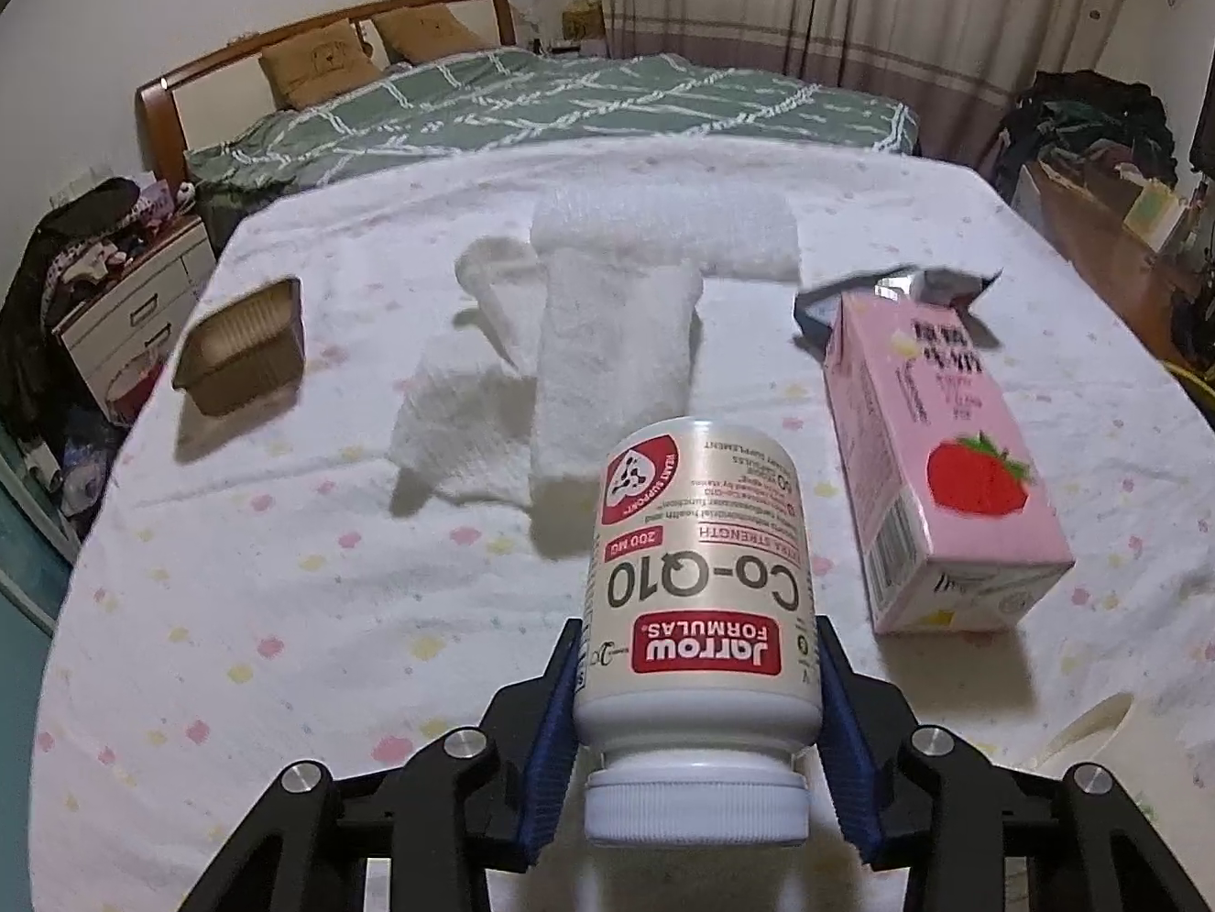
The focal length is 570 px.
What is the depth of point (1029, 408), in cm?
23.1
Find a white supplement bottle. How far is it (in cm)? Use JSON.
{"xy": [696, 704], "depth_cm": 8.3}
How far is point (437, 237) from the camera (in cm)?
29.3
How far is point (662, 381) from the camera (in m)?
0.185
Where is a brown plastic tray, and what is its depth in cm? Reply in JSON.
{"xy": [244, 352], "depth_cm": 18.6}
